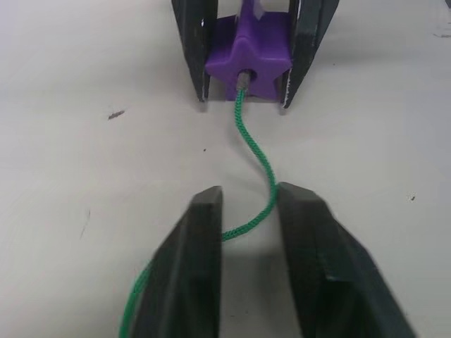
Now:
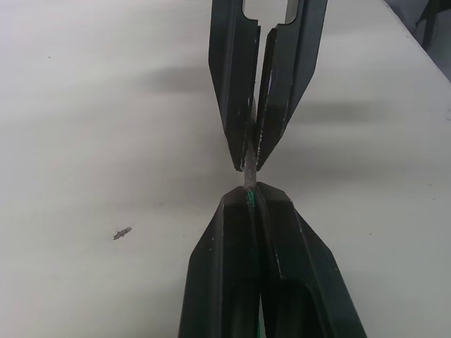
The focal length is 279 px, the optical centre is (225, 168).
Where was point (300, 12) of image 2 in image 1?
out of view
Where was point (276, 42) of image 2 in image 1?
out of view
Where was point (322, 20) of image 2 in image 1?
out of view
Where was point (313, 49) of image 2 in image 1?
out of view
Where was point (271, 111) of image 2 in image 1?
moved
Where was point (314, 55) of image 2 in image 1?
out of view
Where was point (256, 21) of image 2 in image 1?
out of view
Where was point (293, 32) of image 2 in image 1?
out of view
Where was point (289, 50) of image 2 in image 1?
out of view
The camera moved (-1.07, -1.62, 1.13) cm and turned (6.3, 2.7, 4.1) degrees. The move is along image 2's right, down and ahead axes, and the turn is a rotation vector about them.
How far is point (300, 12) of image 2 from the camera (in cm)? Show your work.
Same point in image 1: out of view, so can't triangulate
Depth by eye ≈ 8.3 cm
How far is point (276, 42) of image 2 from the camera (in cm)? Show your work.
Same point in image 1: out of view, so can't triangulate
Depth by eye ≈ 8.4 cm
